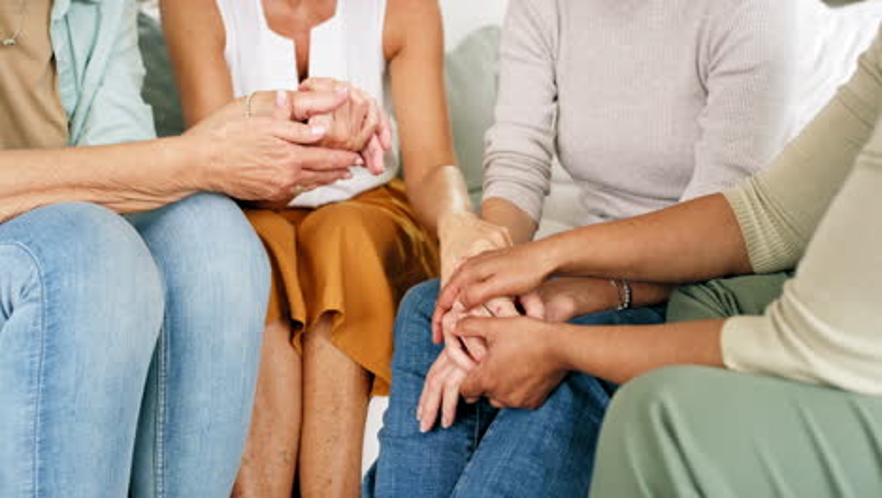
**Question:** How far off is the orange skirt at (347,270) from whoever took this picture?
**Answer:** Approximately 1.783 m.

